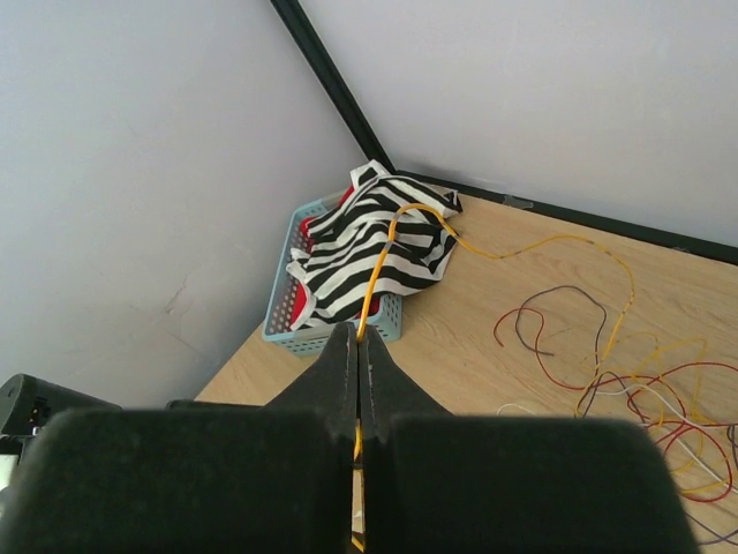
- I need to know if the surface at x=45, y=266 is closer than 1 m to the camera. Return a boolean.
- true
- I need to know if the surface at x=476, y=162 is closer than 1 m to the camera. Return a boolean.
- true
- I need to know if the surface at x=152, y=316 is closer than 0.4 m to the camera. Return a boolean.
- false
- I need to know if the surface at x=692, y=140 is closer than 0.3 m to the camera. Return a boolean.
- false
